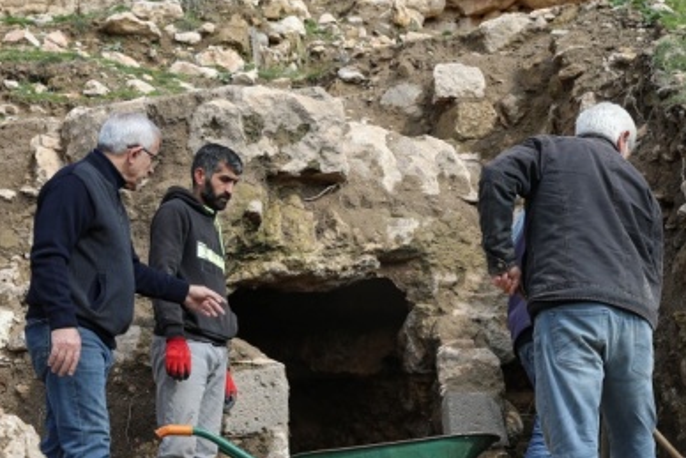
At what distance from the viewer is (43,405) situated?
263 inches

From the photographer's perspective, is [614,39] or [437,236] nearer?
[437,236]

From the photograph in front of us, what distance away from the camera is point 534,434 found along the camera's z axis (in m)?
5.83

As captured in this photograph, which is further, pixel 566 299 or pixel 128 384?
pixel 128 384

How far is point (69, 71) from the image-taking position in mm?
9577

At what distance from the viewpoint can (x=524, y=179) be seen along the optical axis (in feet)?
16.0

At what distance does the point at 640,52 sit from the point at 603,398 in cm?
388

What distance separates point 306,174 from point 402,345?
104 cm

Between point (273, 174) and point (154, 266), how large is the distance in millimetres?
1673

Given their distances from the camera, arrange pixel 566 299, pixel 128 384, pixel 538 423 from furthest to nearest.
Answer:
pixel 128 384, pixel 538 423, pixel 566 299

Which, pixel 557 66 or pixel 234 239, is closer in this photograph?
pixel 234 239

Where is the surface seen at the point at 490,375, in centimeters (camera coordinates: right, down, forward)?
(73, 73, 697)

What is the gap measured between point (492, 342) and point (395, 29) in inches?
242

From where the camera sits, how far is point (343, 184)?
24.5 ft

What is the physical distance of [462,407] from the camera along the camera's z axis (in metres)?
6.87

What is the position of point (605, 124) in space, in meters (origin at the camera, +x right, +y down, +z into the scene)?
(0.97, -0.38, 5.18)

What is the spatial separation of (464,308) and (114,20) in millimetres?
4688

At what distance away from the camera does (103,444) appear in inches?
194

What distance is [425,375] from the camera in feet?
24.2

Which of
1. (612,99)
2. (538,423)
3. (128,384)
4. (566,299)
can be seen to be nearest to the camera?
(566,299)

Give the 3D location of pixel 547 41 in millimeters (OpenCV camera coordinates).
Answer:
(1308, -1200, 9017)

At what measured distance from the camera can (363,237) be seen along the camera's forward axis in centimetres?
733

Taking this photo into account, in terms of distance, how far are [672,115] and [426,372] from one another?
1.83m
